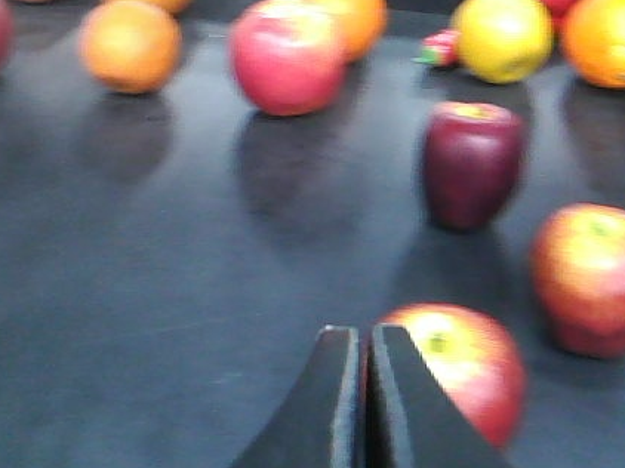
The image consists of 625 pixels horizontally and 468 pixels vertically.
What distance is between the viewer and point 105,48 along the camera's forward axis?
2.002 ft

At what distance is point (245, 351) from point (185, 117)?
27.2 centimetres

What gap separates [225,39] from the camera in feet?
2.470

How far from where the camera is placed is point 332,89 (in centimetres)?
61.4

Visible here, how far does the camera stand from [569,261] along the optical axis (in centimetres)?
37.9

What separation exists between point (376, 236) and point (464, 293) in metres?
0.077

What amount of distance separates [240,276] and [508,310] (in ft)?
0.555

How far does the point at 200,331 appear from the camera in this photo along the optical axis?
1.433ft

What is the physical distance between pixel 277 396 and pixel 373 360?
30.5cm

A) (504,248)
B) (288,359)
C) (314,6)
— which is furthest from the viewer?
(314,6)

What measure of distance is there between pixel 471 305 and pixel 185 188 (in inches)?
9.00

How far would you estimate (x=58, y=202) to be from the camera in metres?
0.534

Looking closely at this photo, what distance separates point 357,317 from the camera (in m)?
0.444

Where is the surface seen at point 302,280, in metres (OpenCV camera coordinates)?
(-0.006, 0.030, 0.469)

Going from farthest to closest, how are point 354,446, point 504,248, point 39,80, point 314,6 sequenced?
point 39,80
point 314,6
point 504,248
point 354,446

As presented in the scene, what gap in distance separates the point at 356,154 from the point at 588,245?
24.3 cm

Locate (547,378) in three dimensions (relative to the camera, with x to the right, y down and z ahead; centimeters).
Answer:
(13.1, 8.1, 40.7)

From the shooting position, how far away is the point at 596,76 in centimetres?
64.9

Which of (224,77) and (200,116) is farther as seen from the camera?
(224,77)

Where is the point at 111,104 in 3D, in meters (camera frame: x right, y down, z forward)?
(-0.173, -0.113, 0.644)

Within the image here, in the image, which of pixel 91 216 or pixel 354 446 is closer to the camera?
pixel 354 446

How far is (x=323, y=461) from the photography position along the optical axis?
0.079 meters

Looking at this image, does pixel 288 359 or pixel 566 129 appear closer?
pixel 288 359
